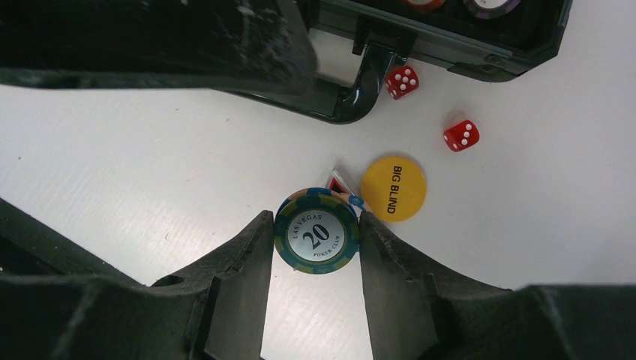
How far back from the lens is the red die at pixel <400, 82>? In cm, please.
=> around 22.1 cm
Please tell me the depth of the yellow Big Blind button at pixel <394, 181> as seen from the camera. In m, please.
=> around 0.235 m
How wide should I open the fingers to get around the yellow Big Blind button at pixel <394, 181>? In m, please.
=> around 0.045 m
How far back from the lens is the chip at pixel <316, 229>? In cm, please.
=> around 14.5 cm
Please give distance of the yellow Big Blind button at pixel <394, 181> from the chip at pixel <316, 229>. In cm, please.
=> around 10.7 cm
